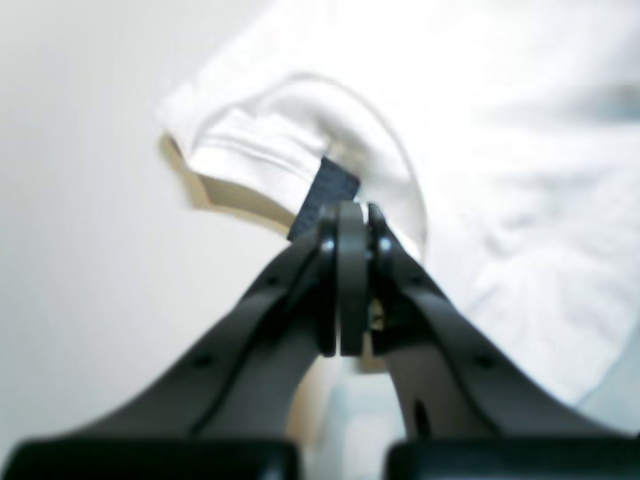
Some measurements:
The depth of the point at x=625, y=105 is 0.17 m.
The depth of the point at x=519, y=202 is 0.18 m.
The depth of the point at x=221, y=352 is 0.07 m.
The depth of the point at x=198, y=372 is 0.06 m.
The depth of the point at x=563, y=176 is 0.17 m.
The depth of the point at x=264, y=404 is 0.07 m.
